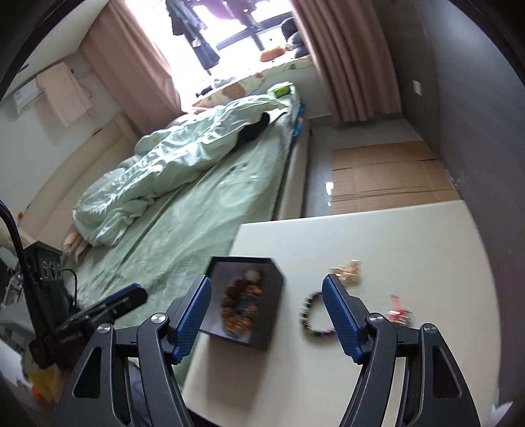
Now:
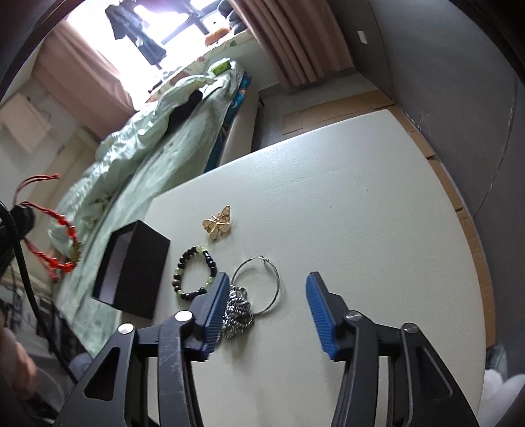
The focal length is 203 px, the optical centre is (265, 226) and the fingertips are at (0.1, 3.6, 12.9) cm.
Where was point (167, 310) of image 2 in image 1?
[290, 343]
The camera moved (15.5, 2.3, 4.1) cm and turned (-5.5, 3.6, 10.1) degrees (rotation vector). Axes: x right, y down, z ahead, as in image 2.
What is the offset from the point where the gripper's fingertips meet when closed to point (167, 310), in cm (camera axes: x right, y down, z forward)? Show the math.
Match in image 1: (290, 343)
Lens distortion: too large to triangulate
Depth by eye ≈ 20.0 cm
Right of the camera ≈ -11.3 cm
Down from the camera ≈ 9.7 cm
From the fingertips = (right, down, depth) - fingertips = (-11.3, 9.7, 20.0) - (0.1, 3.6, 12.9) = (-11.4, 6.1, 7.1) cm
Would closing now pinch that exact spot? no
